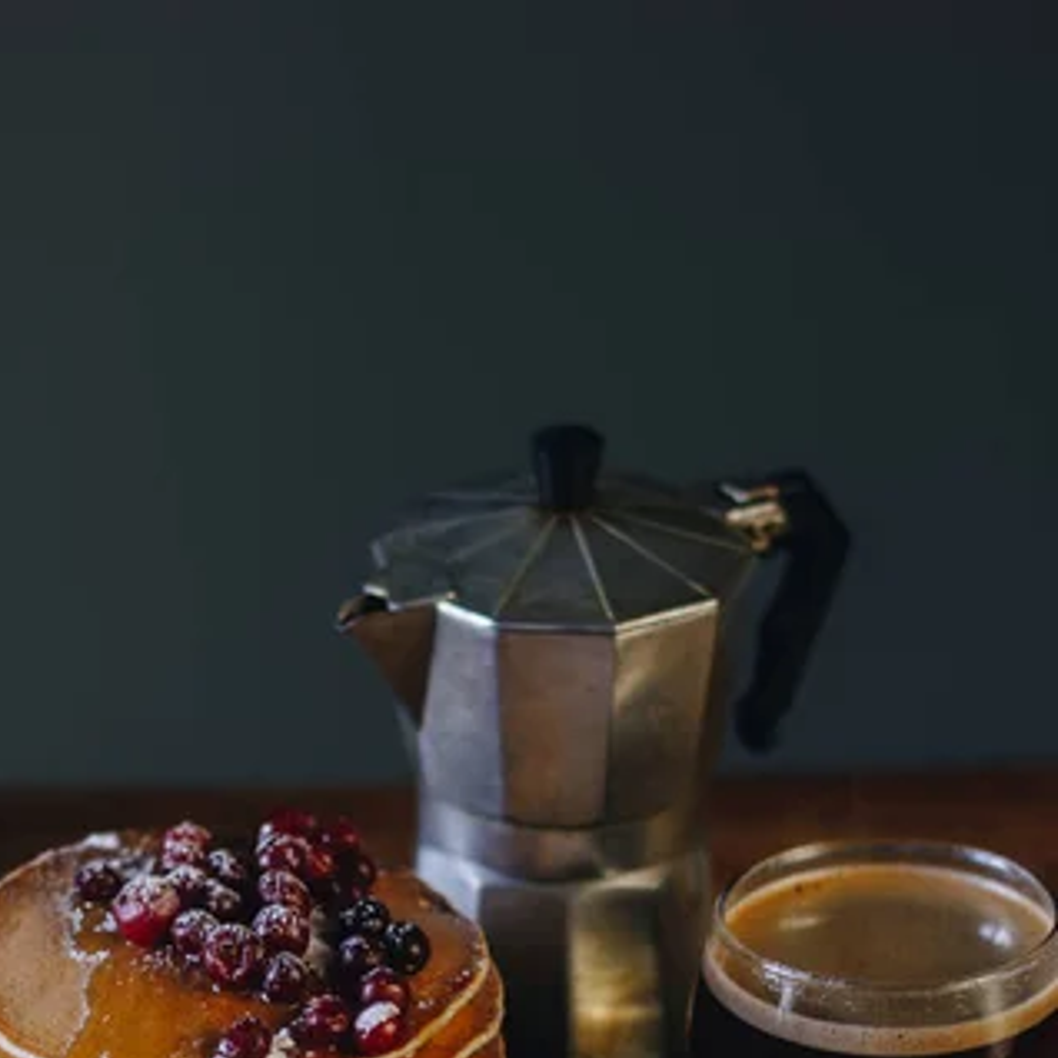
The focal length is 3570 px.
- Please, the length of the black handle at pixel (796, 593)? (Unit: cm) Digits only.
= 6.7
